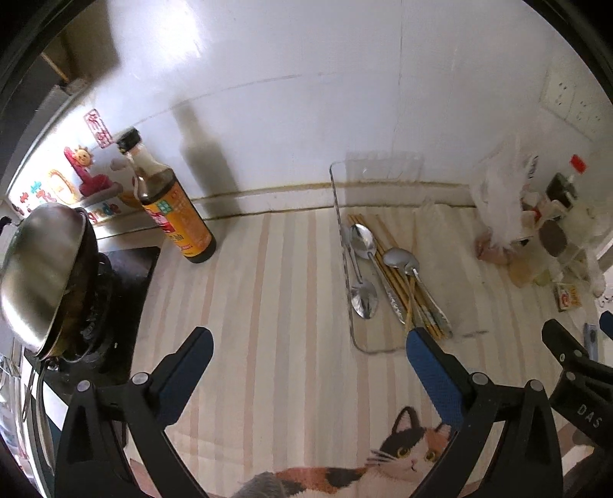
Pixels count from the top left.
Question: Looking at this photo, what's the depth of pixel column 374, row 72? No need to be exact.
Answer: About 205 mm.

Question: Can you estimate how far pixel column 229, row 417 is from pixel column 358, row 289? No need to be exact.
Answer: Estimated: 247 mm.

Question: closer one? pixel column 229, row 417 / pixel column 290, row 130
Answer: Pixel column 229, row 417, I think.

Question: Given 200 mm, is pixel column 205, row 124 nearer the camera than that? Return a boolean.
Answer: false

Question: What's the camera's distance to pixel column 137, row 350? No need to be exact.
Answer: 294 mm or so.

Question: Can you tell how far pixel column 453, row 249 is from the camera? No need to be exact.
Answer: It's 326 mm away.

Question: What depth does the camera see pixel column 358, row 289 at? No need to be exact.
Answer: Roughly 315 mm.

